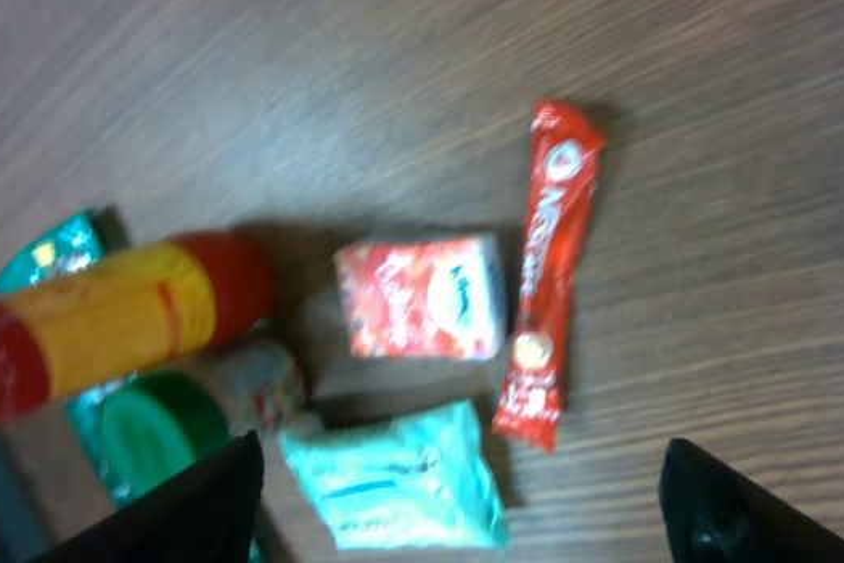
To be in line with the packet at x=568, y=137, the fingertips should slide 0.04 m right.
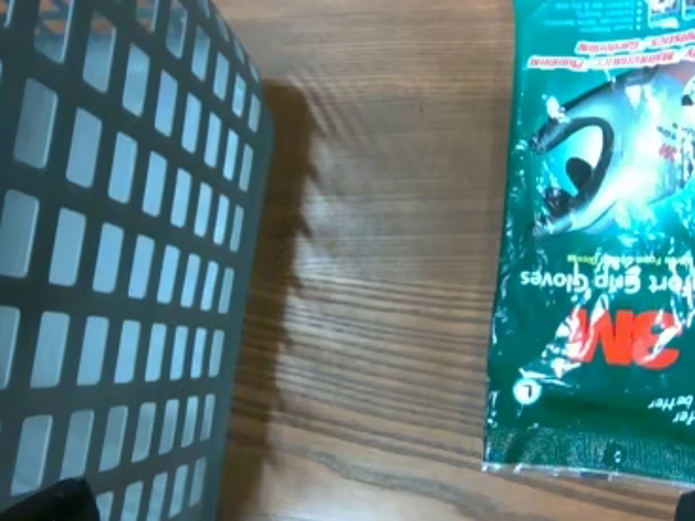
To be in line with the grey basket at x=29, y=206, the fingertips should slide 0.12 m left.
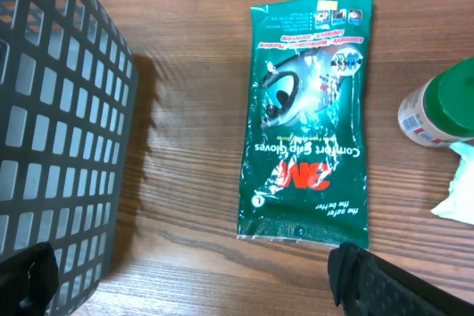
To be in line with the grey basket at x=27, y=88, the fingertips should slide 0.12 m left.
